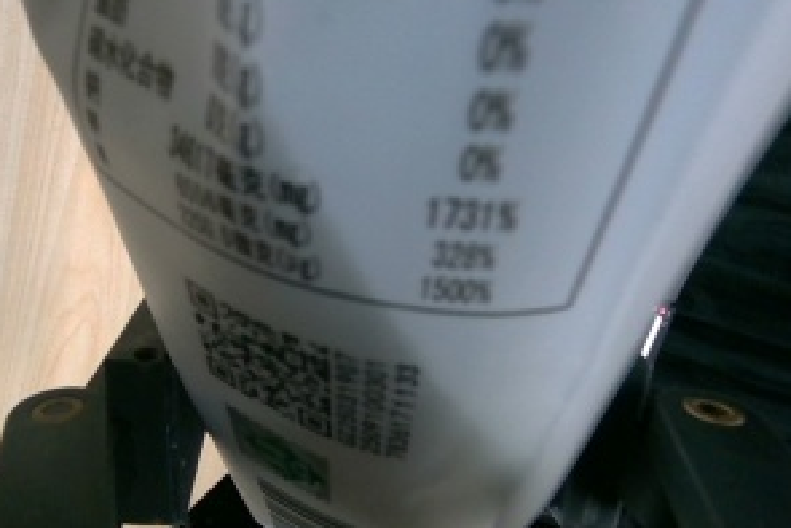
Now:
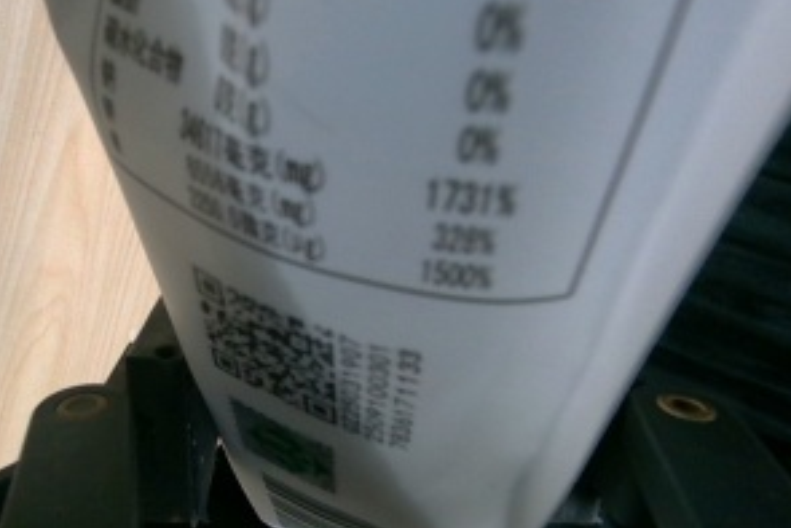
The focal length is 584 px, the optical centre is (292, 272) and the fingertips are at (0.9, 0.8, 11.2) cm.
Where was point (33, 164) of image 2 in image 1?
[52, 161]
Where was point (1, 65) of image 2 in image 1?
[14, 61]
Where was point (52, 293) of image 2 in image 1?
[80, 292]
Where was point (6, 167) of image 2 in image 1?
[26, 165]
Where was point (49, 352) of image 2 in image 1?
[81, 352]
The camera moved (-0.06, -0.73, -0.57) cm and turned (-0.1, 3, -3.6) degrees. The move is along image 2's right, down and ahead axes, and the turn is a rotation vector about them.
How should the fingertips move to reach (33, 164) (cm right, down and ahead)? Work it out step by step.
Same point in image 1: (52, 161)
Lens distortion: small
Corrected for the turn = (52, 161) rotated by (0.1, -3, 3.6) degrees = (23, 141)
Parallax in y = 141 - 164 = -23 px
Pixels from centre = 141 - 272 = -131 px
Depth = (focal length × move down - pixels from centre × move ahead) / parallax = (584 × (-0.73) - (-131) × (-0.57)) / (-23) = (-426.32 - 74.67) / (-23) = -500.99 / (-23) = 21.8 cm
Right of the camera = (x - centre x) × depth / focal length = (33 - 292) × 21.8 / 584 = -9.7 cm
Down from the camera = (y - centre y) × depth / focal length = (164 - 272) × 21.8 / 584 = -4.0 cm
Offset = (right, down, depth) - fingertips = (-9.7, -4.0, 21.8) - (0.9, 0.8, 11.2) = (-10.6, -4.8, 10.6) cm
If I closed now, would that point be between the fingertips? no
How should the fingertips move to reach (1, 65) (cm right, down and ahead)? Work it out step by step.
Same point in image 1: (14, 61)
Lens distortion: small
Corrected for the turn = (14, 61) rotated by (0.1, -3, 3.6) degrees = (-10, 36)
Parallax in y = 36 - 65 = -29 px
Pixels from centre = 36 - 272 = -236 px
Depth = (focal length × move down - pixels from centre × move ahead) / parallax = (584 × (-0.73) - (-236) × (-0.57)) / (-29) = (-426.32 - 134.52) / (-29) = -560.84 / (-29) = 19.3 cm
Right of the camera = (x - centre x) × depth / focal length = (1 - 292) × 19.3 / 584 = -9.6 cm
Down from the camera = (y - centre y) × depth / focal length = (65 - 272) × 19.3 / 584 = -6.8 cm
Offset = (right, down, depth) - fingertips = (-9.6, -6.8, 19.3) - (0.9, 0.8, 11.2) = (-10.5, -7.6, 8.1) cm
If I closed now, would that point be between the fingertips? no
